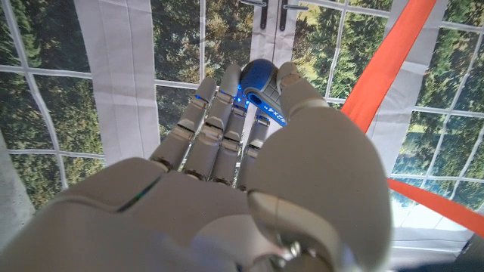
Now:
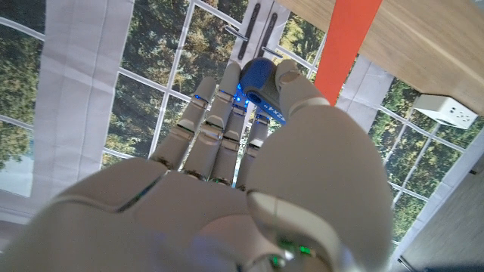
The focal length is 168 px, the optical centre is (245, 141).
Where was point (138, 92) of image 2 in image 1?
[176, 97]
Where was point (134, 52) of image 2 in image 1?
[164, 60]
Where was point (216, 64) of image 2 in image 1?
[240, 43]
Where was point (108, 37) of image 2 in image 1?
[139, 55]
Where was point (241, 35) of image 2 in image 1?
[259, 2]
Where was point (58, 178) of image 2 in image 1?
hidden
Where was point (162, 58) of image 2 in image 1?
[188, 57]
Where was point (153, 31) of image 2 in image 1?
[174, 33]
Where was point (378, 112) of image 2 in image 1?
[440, 30]
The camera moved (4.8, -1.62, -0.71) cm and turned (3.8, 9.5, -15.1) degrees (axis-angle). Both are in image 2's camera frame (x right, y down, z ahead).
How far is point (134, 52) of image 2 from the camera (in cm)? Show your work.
In image 1: (164, 60)
Lens distortion: small, but non-square pixels can throw off triangulation
Depth by eye ≈ 39.4 cm
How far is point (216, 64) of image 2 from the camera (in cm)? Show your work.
In image 1: (240, 43)
Lens distortion: small, but non-square pixels can throw off triangulation
Depth by eye ≈ 41.9 cm
